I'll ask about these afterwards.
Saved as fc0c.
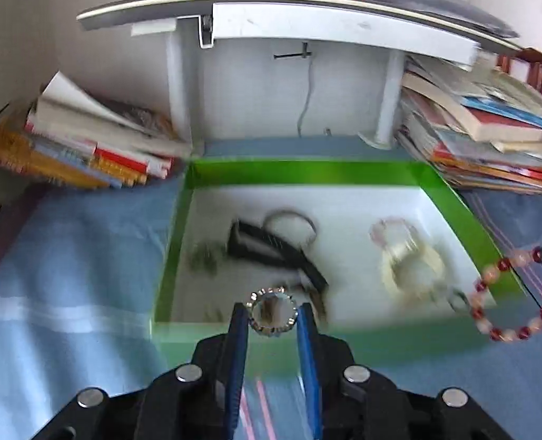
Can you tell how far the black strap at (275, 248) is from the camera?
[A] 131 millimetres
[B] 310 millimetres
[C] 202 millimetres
[B] 310 millimetres
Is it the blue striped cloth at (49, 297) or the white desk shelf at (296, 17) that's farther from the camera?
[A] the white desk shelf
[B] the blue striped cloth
[B] the blue striped cloth
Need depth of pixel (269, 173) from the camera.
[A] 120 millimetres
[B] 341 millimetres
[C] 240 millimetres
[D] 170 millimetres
[B] 341 millimetres
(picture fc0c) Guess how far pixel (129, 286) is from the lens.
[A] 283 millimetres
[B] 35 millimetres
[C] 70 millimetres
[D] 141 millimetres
[A] 283 millimetres
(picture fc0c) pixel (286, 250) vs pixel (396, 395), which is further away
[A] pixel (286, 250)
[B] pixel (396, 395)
[A] pixel (286, 250)
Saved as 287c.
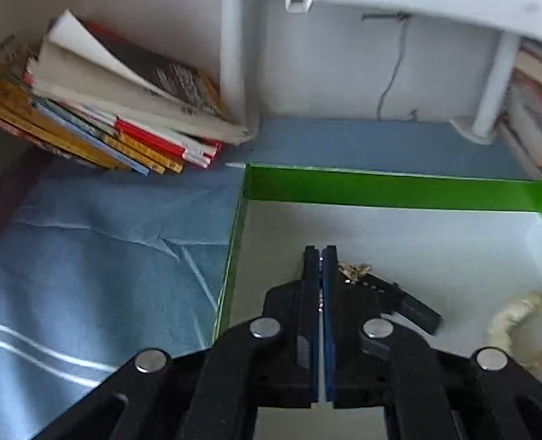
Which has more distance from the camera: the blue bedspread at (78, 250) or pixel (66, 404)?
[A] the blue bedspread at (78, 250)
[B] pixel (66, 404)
[A] the blue bedspread at (78, 250)
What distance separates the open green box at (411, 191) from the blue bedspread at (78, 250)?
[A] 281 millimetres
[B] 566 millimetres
[A] 281 millimetres
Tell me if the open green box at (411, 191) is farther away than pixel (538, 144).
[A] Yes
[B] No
[B] No
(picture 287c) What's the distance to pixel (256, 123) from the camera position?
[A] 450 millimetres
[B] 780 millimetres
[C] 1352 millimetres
[A] 450 millimetres
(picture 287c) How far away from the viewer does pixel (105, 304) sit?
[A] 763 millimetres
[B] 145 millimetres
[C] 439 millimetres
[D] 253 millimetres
[D] 253 millimetres
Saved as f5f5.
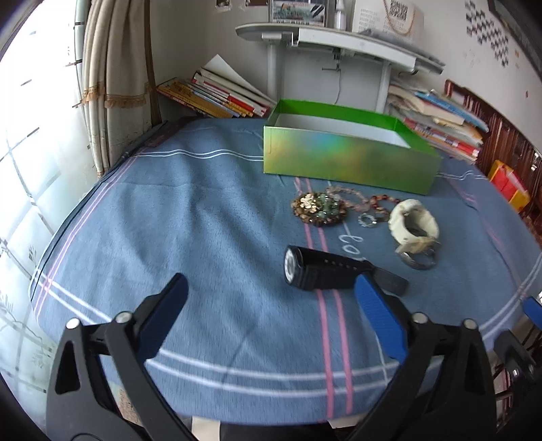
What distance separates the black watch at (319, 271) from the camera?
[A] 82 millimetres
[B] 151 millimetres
[B] 151 millimetres
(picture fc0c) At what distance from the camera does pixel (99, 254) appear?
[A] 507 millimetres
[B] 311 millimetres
[B] 311 millimetres
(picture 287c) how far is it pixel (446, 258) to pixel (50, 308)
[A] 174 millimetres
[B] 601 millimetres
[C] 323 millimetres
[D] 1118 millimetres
[C] 323 millimetres
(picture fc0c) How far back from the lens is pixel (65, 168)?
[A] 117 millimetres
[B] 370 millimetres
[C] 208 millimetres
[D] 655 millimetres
[B] 370 millimetres
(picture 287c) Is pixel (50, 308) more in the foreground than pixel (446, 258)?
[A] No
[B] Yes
[B] Yes
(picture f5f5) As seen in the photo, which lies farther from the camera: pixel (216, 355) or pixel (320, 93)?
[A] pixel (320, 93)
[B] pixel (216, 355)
[A] pixel (320, 93)
